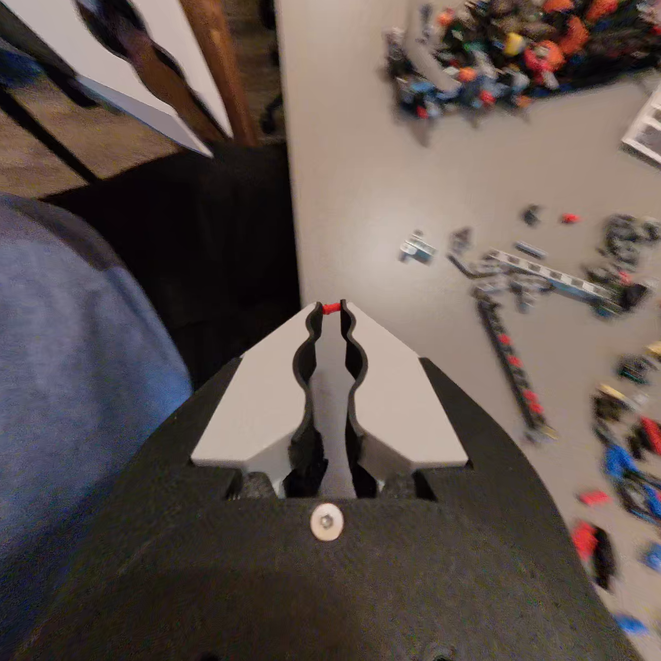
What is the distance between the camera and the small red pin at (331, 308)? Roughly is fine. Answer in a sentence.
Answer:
The depth is 153 millimeters.
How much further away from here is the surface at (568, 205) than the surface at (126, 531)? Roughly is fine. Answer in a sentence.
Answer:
I'd say 175 millimeters.
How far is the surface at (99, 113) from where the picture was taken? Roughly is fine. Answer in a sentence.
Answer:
That's 1199 millimeters.
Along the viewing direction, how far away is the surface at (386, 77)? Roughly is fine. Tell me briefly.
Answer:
Looks like 258 millimeters.
